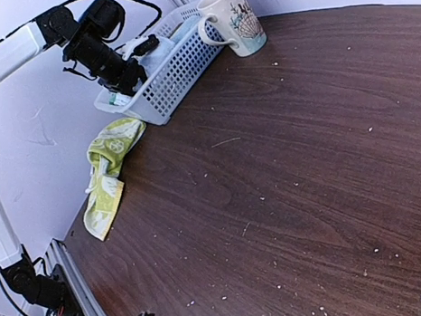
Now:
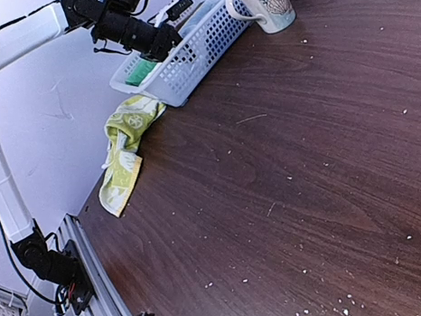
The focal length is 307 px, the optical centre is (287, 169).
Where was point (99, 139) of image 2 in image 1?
[82, 165]
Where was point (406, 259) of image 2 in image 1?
[374, 271]
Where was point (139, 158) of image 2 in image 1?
[121, 183]
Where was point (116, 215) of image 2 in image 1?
[101, 238]
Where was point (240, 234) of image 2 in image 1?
[218, 254]
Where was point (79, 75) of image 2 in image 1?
[60, 102]
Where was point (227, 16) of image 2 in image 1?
[199, 42]
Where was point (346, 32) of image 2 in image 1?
[315, 53]
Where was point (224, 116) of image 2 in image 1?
[200, 140]
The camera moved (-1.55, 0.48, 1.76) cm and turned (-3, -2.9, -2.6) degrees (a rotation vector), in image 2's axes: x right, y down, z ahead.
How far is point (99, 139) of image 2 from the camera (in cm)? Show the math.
Same point in image 1: (82, 165)
Lens distortion: too large to triangulate
Depth ≈ 66.7 cm
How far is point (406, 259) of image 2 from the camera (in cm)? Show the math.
Same point in image 1: (374, 271)
Lens distortion: too large to triangulate
Depth ≈ 25.9 cm
